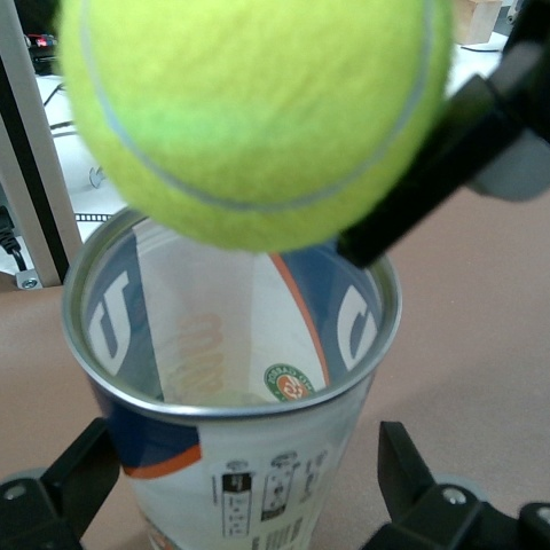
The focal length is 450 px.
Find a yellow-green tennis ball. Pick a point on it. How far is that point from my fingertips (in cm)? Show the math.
Where the fingertips would meet: at (249, 448), depth ≈ 16.4 cm
Yellow-green tennis ball: at (252, 123), depth ≈ 7.6 cm
Forward = object depth - fingertip depth = 7.6 - 16.4 = -8.8 cm
Right of the fingertips ≈ 0.6 cm
Down from the fingertips ≈ -8.9 cm
Straight-line distance = √(forward² + right² + down²) = √((-8.8)² + 0.6² + (-8.9)²) = 12.5 cm
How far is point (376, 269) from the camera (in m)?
0.13
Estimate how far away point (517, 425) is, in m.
0.30
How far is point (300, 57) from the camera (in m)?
0.07
